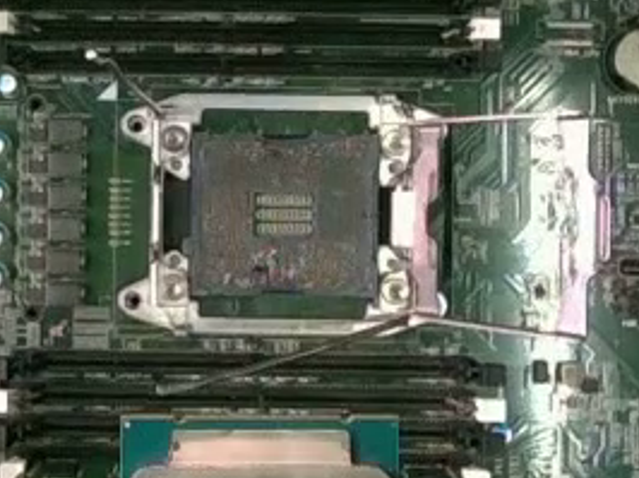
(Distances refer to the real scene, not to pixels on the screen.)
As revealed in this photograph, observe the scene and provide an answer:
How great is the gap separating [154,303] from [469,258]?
101mm

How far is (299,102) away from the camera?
0.993 ft

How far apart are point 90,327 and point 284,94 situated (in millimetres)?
97

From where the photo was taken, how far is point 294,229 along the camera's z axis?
0.30m

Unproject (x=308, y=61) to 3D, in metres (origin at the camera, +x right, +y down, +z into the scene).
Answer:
(-0.004, -0.057, 0.302)

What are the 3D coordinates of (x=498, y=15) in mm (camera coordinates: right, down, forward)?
(55, -69, 298)

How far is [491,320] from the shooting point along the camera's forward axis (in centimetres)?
31.4

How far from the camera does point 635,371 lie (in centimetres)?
32.0

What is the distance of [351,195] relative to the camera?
0.999ft

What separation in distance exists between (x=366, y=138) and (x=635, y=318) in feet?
0.34

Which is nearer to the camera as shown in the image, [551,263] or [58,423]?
[58,423]

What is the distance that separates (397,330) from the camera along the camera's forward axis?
1.016 ft

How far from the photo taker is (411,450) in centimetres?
30.7

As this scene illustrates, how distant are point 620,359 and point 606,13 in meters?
0.11

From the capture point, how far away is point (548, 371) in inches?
12.47

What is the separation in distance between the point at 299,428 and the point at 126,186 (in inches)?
6.09

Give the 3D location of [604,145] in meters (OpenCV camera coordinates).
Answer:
(0.090, -0.031, 0.316)

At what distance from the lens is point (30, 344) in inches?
11.74

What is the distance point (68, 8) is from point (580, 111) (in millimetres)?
167
